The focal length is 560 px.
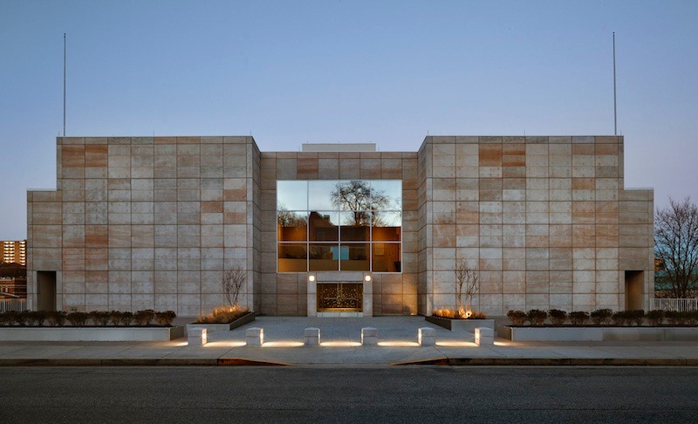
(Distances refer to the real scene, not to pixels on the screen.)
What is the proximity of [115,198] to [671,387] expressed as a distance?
33.1m

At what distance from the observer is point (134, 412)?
10.4m

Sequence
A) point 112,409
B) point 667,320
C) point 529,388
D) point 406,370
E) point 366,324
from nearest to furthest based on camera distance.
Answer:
point 112,409, point 529,388, point 406,370, point 667,320, point 366,324

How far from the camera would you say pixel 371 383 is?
1352 centimetres

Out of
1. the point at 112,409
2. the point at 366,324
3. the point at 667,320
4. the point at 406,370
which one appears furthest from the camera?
the point at 366,324

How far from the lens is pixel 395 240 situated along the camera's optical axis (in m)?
39.6

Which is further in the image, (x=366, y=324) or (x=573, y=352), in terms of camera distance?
(x=366, y=324)

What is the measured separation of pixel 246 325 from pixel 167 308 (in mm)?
8472

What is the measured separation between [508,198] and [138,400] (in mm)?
29367

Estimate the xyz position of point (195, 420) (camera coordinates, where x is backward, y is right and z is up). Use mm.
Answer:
(-9695, -2656, -3625)

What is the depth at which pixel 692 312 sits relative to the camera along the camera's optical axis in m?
23.4

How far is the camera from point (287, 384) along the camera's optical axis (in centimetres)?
1338

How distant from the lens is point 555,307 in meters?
35.9

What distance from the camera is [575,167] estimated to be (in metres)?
36.7

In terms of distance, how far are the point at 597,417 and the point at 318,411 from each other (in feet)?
16.6

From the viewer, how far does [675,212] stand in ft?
162

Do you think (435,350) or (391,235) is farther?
(391,235)

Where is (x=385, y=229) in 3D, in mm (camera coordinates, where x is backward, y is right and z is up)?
(-39781, 2577, -1211)

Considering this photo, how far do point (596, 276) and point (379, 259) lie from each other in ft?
46.7

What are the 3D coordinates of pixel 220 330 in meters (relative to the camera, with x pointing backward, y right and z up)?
(-26.27, -6.05, -5.56)

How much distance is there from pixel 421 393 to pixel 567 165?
28.4 metres

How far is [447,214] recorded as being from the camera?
119ft
